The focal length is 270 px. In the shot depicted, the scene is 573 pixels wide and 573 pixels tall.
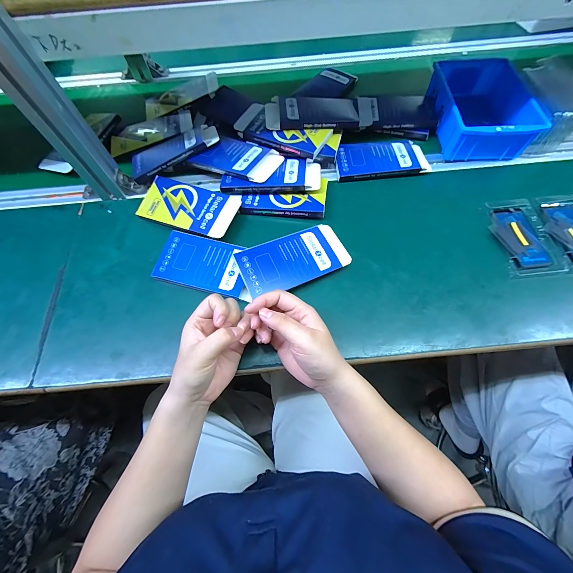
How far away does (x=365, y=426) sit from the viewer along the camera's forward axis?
0.307 m

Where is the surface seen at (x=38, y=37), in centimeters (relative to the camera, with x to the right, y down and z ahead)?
(-26.8, -27.0, 29.5)

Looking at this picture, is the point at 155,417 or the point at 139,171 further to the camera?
the point at 139,171

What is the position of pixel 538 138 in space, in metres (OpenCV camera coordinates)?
(0.404, -0.238, 0.434)

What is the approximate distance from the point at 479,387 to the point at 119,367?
2.283 ft

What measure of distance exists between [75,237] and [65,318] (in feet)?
0.449

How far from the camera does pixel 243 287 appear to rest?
14.71 inches

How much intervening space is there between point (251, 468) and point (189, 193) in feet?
1.567

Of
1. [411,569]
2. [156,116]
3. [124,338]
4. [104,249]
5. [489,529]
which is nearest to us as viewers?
[411,569]

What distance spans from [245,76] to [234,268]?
436 mm

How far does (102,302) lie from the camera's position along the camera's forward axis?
383mm

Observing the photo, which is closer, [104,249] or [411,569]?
[411,569]

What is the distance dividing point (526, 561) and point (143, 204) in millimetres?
580

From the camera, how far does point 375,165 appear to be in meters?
0.450

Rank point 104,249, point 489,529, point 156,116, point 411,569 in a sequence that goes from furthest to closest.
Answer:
point 156,116
point 104,249
point 489,529
point 411,569

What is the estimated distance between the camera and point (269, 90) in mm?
557

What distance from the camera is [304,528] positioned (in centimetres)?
23.1

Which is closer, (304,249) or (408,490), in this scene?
(408,490)

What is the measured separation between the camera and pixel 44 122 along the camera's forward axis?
1.107ft

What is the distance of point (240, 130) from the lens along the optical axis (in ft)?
1.526

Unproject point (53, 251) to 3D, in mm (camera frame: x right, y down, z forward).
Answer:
(-356, -55, 419)

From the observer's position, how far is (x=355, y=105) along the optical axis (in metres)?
0.495

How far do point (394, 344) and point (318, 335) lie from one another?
124 millimetres
